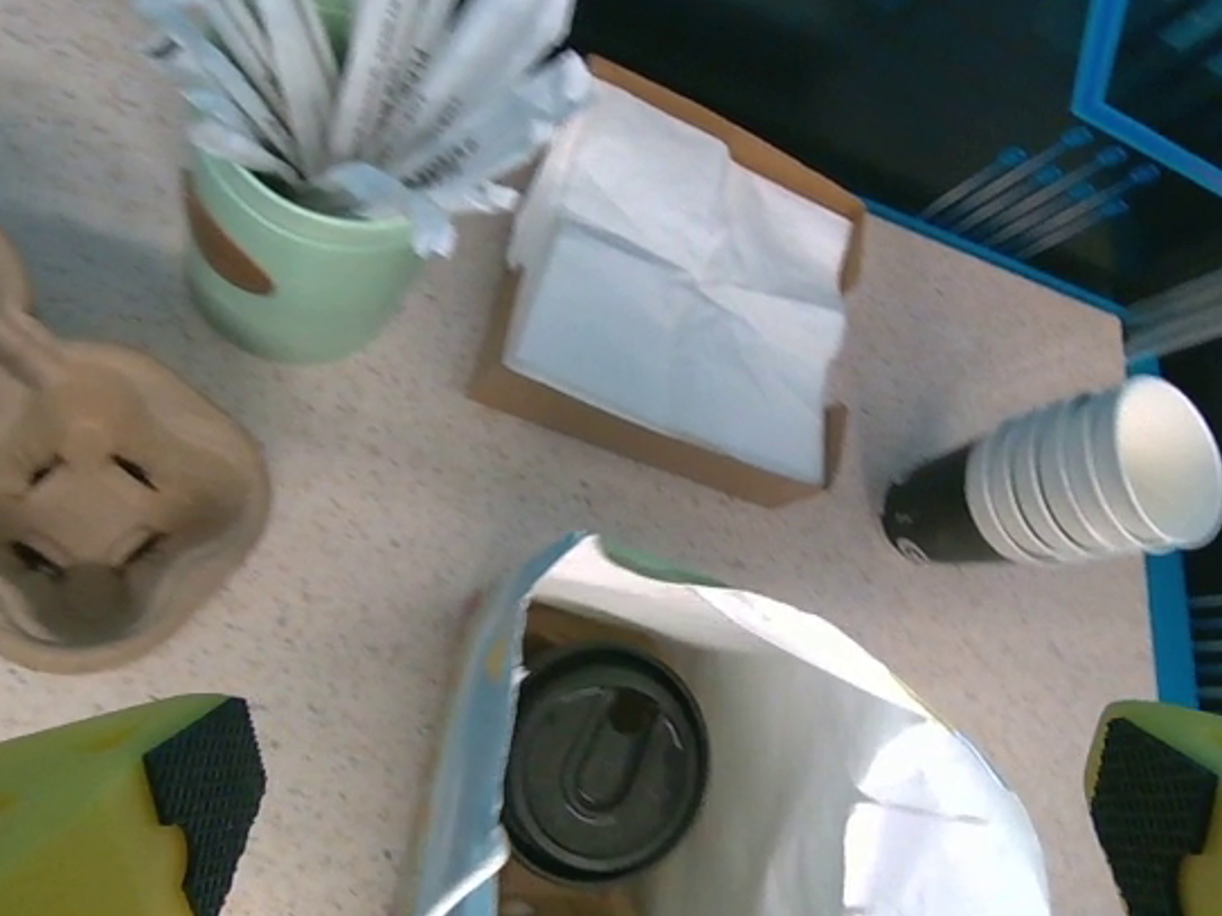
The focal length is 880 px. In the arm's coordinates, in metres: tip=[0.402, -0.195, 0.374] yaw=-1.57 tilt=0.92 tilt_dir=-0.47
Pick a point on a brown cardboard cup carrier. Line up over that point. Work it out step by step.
Brown cardboard cup carrier: at (70, 491)
Going straight down, the gripper lands at: (262, 712)
Error right in the picture ≈ -0.086 m
Error up in the picture ≈ 0.081 m
Picture right, in the arm's axes = (cos(yaw), sin(yaw)) = (cos(-1.57), sin(-1.57)) = (0.001, -1.000)
Picture up, in the arm's axes = (-sin(yaw), cos(yaw)) = (1.000, 0.001)
Move = error right * picture right + error up * picture up = -0.086 * (0.001, -1.000) + 0.081 * (1.000, 0.001) = (0.081, 0.086) m
Target = tip + move = (0.402, -0.195) + (0.081, 0.086) = (0.483, -0.109) m
Distance to move = sqrt(0.081^2 + 0.086^2) = 0.118 m
Lined up before moving (within 0.02 m)? 0.118 >= 0.02, so no
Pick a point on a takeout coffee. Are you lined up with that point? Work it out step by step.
Takeout coffee: at (601, 761)
Going straight down, the gripper lands at: (262, 712)
Error right in the picture ≈ 0.105 m
Error up in the picture ≈ -0.016 m
Picture right, in the arm's axes = (cos(yaw), sin(yaw)) = (cos(-1.57), sin(-1.57)) = (0.001, -1.000)
Picture up, in the arm's axes = (-sin(yaw), cos(yaw)) = (1.000, 0.001)
Move = error right * picture right + error up * picture up = 0.105 * (0.001, -1.000) + (-0.016) * (1.000, 0.001) = (-0.016, -0.105) m
Target = tip + move = (0.402, -0.195) + (-0.016, -0.105) = (0.386, -0.300) m
Distance to move = sqrt((-0.016)^2 + (-0.105)^2) = 0.106 m
Lined up (within 0.02 m)? 0.106 >= 0.02, so no
